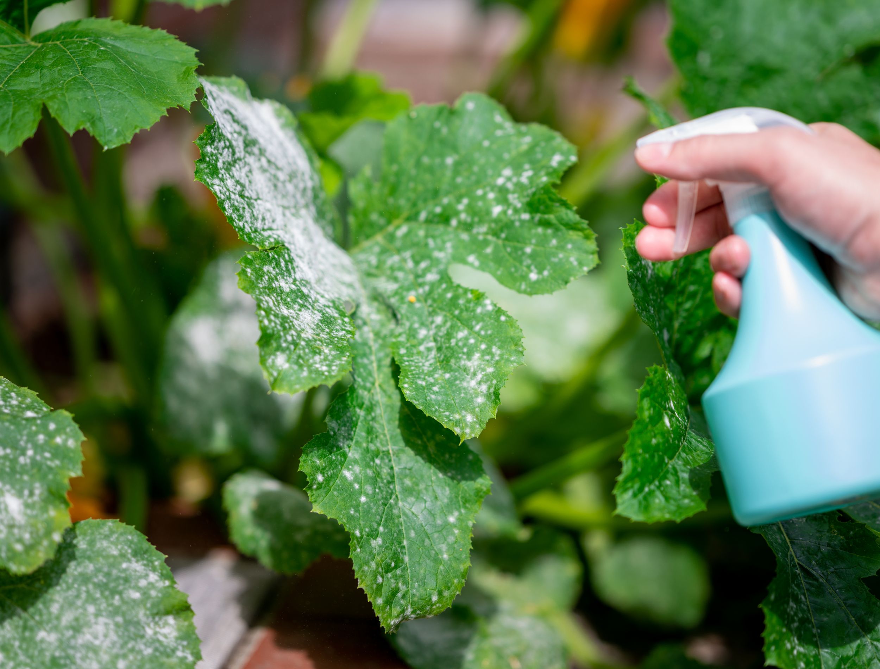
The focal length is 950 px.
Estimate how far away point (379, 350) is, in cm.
46.0
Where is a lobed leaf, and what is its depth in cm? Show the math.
Position in the image: (398, 312)
Edges: (385, 132), (416, 616)
Apparent span = sqrt((416 - 385)^2 + (616 - 132)^2) = 485 px
True span ≈ 22.9 cm
Distance = focal length * true span / apparent span = 950 * 22.9 / 485 = 44.9 cm
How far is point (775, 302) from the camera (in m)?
0.368
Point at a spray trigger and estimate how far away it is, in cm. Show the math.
Position in the image: (685, 217)
Edges: (678, 257), (690, 181)
Apparent span = sqrt((690 - 678)^2 + (257 - 181)^2) = 77 px
True span ≈ 3.3 cm
Distance = focal length * true span / apparent span = 950 * 3.3 / 77 = 40.7 cm
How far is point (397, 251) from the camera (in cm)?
50.1
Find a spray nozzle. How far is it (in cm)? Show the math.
Position in the image: (729, 189)
Edges: (672, 251), (753, 106)
Apparent span = sqrt((753 - 672)^2 + (251 - 106)^2) = 166 px
True span ≈ 6.7 cm
Distance = focal length * true span / apparent span = 950 * 6.7 / 166 = 38.3 cm
